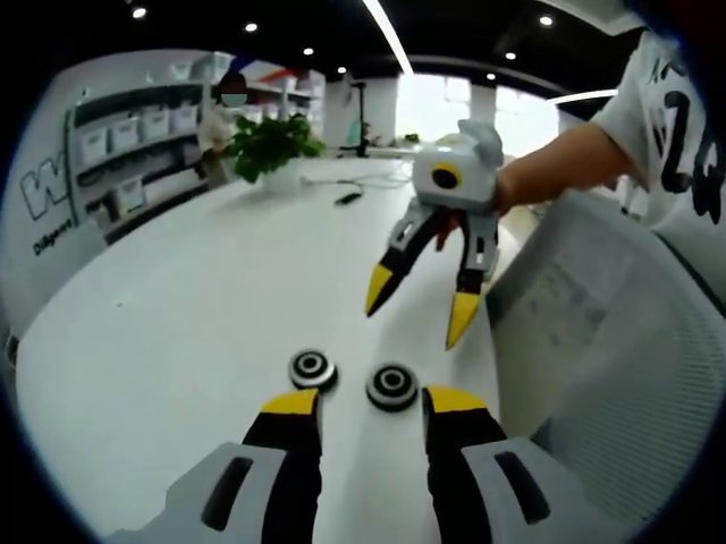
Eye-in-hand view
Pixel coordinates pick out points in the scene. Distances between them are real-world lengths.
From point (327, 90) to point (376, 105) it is 3.6 ft.
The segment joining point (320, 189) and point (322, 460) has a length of 2.7 ft.
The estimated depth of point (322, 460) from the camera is 0.5 ft.
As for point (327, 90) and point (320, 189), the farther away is point (327, 90).
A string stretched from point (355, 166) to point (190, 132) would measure 5.5 ft.
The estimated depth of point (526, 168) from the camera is 0.8 ft.
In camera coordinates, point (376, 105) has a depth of 13.5 ft.
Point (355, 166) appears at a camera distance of 4.4 ft.
